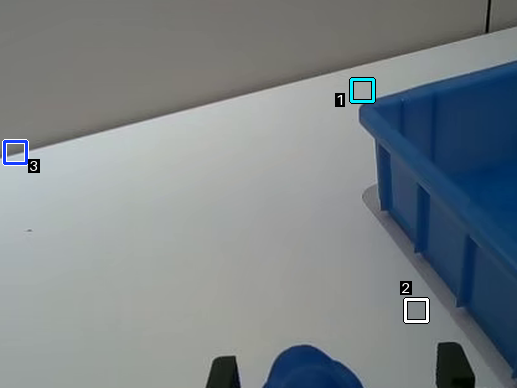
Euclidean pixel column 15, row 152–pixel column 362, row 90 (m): 0.335
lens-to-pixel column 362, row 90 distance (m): 0.470
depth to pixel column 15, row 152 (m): 0.485
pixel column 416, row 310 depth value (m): 0.257
